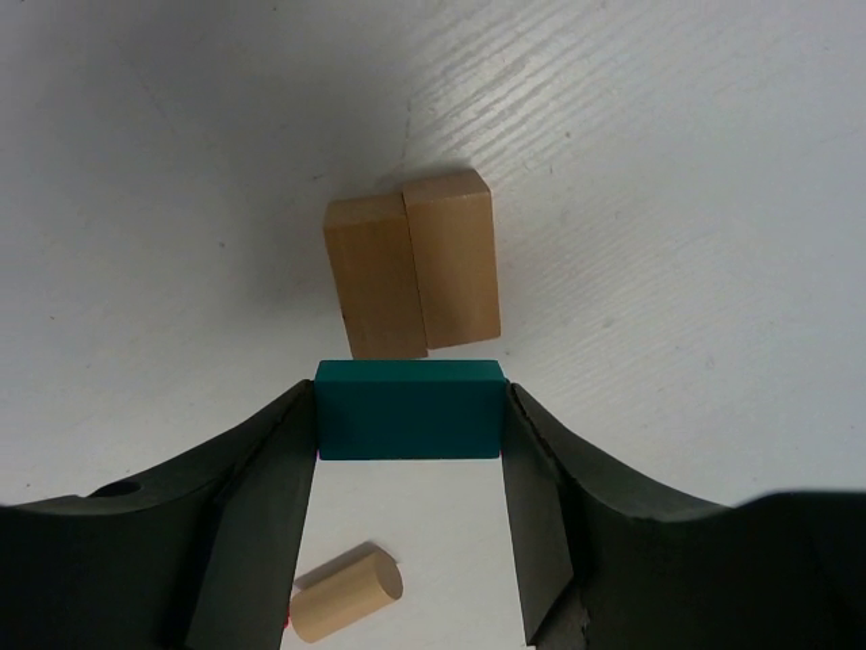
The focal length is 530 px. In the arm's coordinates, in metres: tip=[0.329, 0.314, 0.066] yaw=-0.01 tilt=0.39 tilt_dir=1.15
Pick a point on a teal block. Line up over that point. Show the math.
Teal block: pixel (380, 409)
Where the gripper would land: (410, 392)
Offset right in the picture ≈ -0.009 m
Offset up in the picture ≈ 0.003 m
Picture right, in the arm's axes = (cos(yaw), sin(yaw)) = (cos(-0.01), sin(-0.01)) = (1.000, -0.010)
Picture up, in the arm's axes = (-sin(yaw), cos(yaw)) = (0.010, 1.000)
Move = offset right · picture right + offset up · picture up = -0.009 · (1.000, -0.010) + 0.003 · (0.010, 1.000) = (-0.009, 0.003) m
New position = tip + move = (0.329, 0.314) + (-0.009, 0.003) = (0.320, 0.317) m
Length of the move = √((-0.009)² + 0.003²) = 0.009 m
Lined up before moving (within 0.02 m)? 0.009 < 0.02, so yes
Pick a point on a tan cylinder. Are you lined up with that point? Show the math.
Tan cylinder: pixel (368, 585)
Where the gripper would land: (410, 392)
Offset right in the picture ≈ -0.018 m
Offset up in the picture ≈ -0.132 m
Picture right, in the arm's axes = (cos(yaw), sin(yaw)) = (cos(-0.01), sin(-0.01)) = (1.000, -0.010)
Picture up, in the arm's axes = (-sin(yaw), cos(yaw)) = (0.010, 1.000)
Move = offset right · picture right + offset up · picture up = -0.018 · (1.000, -0.010) + (-0.132) · (0.010, 1.000) = (-0.019, -0.132) m
New position = tip + move = (0.329, 0.314) + (-0.019, -0.132) = (0.310, 0.182) m
Length of the move = √((-0.019)² + (-0.132)²) = 0.133 m
Lined up (within 0.02 m)? 0.133 ≥ 0.02, so no
